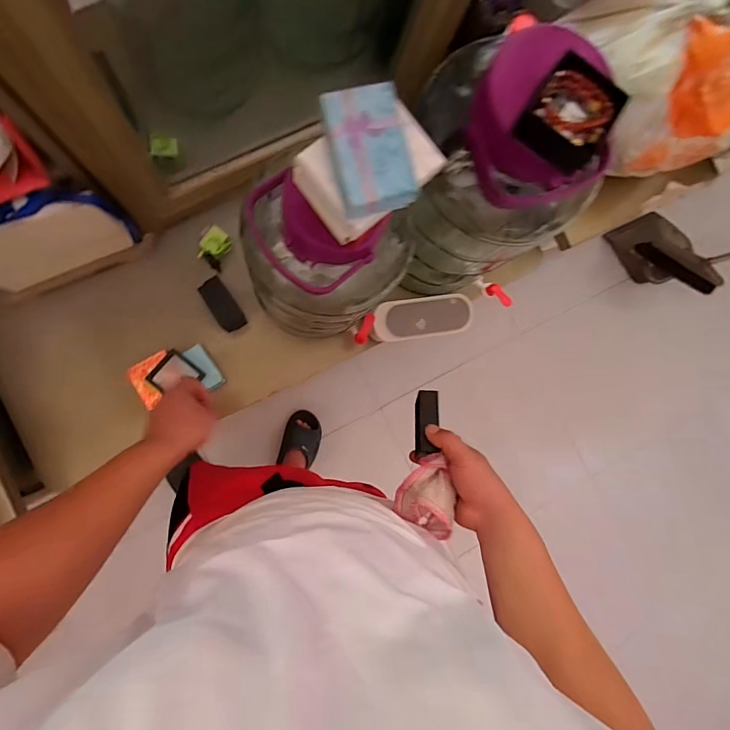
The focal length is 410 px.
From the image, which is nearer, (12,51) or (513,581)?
(12,51)

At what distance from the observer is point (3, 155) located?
0.410 meters

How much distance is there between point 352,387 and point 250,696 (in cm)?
121.9

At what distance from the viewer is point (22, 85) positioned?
346 mm

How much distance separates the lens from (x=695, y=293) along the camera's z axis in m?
1.505

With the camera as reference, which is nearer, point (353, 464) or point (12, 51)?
point (12, 51)

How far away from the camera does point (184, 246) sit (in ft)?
2.422

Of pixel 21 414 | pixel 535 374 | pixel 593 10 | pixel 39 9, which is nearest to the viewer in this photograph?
pixel 39 9

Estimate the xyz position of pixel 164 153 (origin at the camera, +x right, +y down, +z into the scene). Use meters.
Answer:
(-0.349, -0.363, 0.693)

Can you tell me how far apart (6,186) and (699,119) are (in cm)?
92.6

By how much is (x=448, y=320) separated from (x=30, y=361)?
74.5 cm

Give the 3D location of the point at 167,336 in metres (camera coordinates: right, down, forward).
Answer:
(-0.392, -0.055, 0.782)

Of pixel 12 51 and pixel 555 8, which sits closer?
pixel 12 51

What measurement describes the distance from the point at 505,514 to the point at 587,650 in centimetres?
13.0

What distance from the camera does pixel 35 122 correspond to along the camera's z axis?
1.258 ft

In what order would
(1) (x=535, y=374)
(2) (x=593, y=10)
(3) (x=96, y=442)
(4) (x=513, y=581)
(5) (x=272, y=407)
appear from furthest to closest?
(1) (x=535, y=374) > (5) (x=272, y=407) > (3) (x=96, y=442) > (2) (x=593, y=10) > (4) (x=513, y=581)

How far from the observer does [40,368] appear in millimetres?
694

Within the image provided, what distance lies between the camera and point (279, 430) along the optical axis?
1.347m

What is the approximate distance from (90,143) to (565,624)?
69.6 centimetres

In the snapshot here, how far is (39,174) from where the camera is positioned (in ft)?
1.466

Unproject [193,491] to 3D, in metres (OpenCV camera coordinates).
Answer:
(-0.266, 0.197, 0.608)

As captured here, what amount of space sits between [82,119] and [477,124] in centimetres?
41.1

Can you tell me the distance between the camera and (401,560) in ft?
0.956
